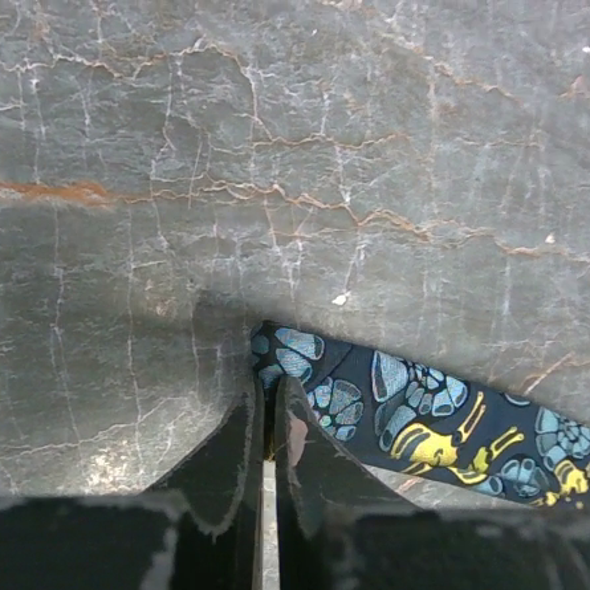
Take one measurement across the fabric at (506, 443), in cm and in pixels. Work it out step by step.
Actual span ≈ 4.1 cm
Edges: (491, 494), (520, 398)
Span in the image = √((520 − 491)² + (494 − 398)²) = 100 px
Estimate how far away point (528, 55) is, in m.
0.212
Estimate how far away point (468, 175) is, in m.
0.208
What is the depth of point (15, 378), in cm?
14.5
